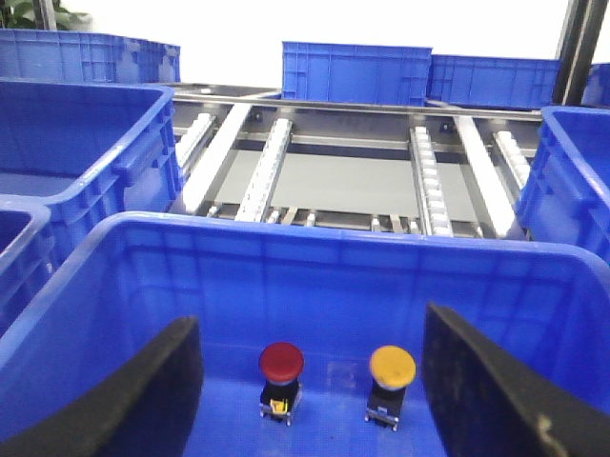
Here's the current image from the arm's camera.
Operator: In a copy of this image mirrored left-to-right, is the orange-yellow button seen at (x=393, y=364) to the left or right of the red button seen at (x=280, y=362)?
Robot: left
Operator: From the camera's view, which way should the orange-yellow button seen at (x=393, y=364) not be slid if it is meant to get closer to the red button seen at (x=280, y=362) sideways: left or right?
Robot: right
